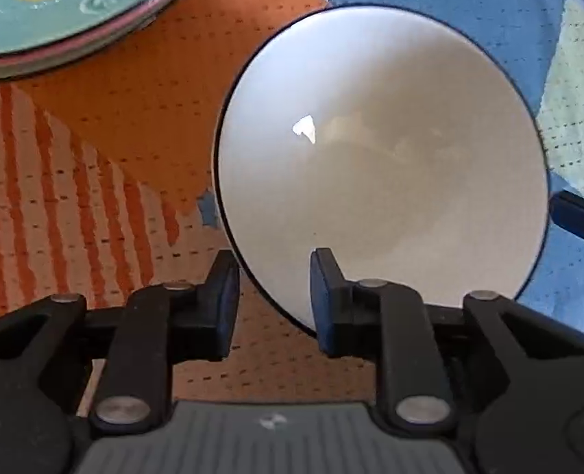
Compute the depth of the point at column 411, row 371 in camera coordinates. Reply in plain English. Answer: The point at column 411, row 371 is at a depth of 74 millimetres.
Find the real distance, not the image one, between the point at column 583, row 53 and the point at column 27, row 283. Reply in plain English. Answer: Taking depth into account, the point at column 583, row 53 and the point at column 27, row 283 are 321 millimetres apart.
How far into the scene is the point at column 40, row 154, counting from the camera? Reply in plain English. Answer: From where the picture was taken, the point at column 40, row 154 is about 190 millimetres away.
Can you see whether the point at column 139, row 79 or the point at column 367, row 168 is farther from the camera? Reply in plain English. Answer: Of the pair the point at column 139, row 79 and the point at column 367, row 168, the one farther out is the point at column 139, row 79.
depth of the point at column 27, row 283
Reply in plain English. Answer: From the viewpoint of this photo, the point at column 27, row 283 is 183 millimetres away.
What is the depth value of the point at column 96, row 103? Reply in plain English. Answer: By my estimate, the point at column 96, row 103 is 197 millimetres from the camera.
camera to the point at column 583, row 53 distance pls
Reply in plain English. Answer: The estimated depth of the point at column 583, row 53 from the camera is 262 millimetres.
